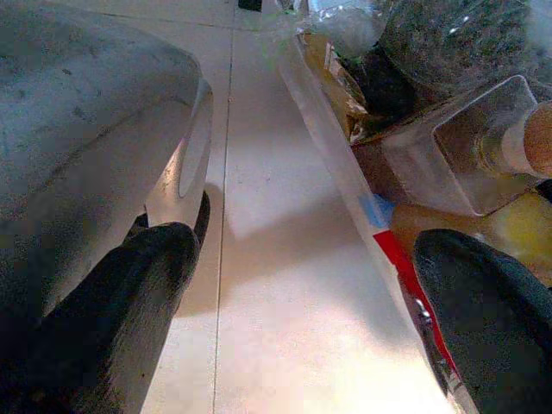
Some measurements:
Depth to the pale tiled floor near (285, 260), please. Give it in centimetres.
About 51.3 centimetres.
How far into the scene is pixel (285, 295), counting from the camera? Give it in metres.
About 0.506 metres.
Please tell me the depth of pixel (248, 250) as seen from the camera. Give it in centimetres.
About 51.4 centimetres.
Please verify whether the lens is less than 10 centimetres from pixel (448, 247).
Yes.
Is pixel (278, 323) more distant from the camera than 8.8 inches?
Yes.
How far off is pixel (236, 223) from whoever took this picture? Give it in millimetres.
About 520 millimetres.
